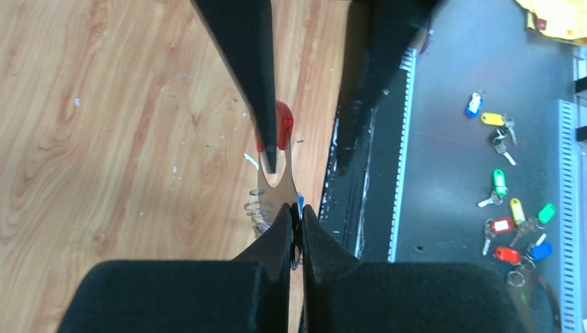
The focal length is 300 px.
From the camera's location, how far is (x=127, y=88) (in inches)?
16.08

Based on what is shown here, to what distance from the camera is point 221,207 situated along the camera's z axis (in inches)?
16.24

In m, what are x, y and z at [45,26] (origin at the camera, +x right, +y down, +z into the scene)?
(-0.340, -0.191, 0.397)

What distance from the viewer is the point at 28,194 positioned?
360mm

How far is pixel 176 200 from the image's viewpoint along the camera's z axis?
400 mm

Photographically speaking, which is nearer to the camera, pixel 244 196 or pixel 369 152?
pixel 244 196

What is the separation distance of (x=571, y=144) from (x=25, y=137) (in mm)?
915

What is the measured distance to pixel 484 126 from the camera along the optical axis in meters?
0.547

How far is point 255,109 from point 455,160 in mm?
503

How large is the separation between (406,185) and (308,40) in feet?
0.938

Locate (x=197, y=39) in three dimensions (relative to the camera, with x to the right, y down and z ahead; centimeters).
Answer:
(-15.1, -19.5, 44.5)

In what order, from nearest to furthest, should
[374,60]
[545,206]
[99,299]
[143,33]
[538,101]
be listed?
[99,299], [374,60], [143,33], [545,206], [538,101]

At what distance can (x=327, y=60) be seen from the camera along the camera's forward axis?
49.1cm

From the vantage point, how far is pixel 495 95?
0.566 m

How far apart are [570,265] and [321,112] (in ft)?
1.760

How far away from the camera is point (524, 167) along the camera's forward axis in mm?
552

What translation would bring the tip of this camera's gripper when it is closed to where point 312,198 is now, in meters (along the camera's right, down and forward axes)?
(0.021, 0.025, 0.297)

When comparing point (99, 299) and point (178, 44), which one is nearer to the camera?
point (99, 299)

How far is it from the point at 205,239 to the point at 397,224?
0.290 m

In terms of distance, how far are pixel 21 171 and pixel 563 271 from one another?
33.82 inches

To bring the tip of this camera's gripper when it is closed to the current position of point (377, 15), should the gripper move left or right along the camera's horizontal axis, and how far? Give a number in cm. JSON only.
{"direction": "right", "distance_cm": 2.2}

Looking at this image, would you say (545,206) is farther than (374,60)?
Yes

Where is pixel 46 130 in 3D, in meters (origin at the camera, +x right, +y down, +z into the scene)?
(-0.322, -0.050, 0.377)

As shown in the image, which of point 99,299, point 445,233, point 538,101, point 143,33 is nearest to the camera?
point 99,299

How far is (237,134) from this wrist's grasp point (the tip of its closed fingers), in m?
0.306

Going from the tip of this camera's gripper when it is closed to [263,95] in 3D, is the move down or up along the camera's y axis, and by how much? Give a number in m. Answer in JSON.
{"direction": "up", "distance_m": 0.044}

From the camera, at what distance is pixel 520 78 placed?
58.9 centimetres
